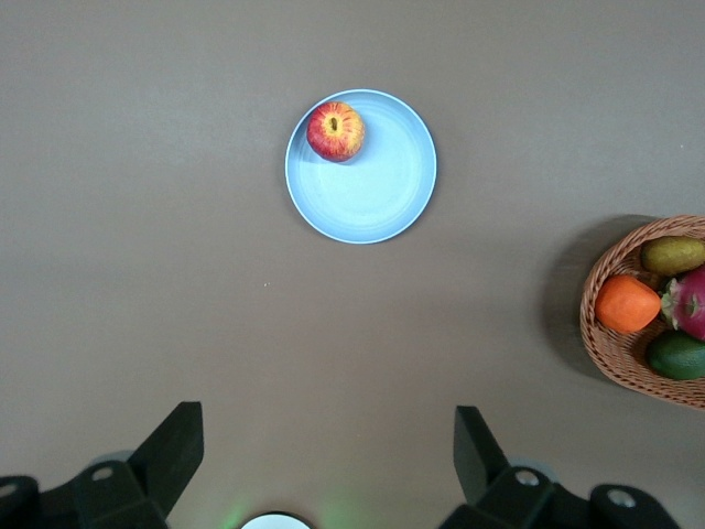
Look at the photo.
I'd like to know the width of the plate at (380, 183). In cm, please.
20.0 cm
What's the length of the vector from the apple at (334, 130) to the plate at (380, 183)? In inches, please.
4.0 in
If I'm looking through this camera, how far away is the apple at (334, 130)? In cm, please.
52.0 cm
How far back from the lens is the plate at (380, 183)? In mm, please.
585 mm
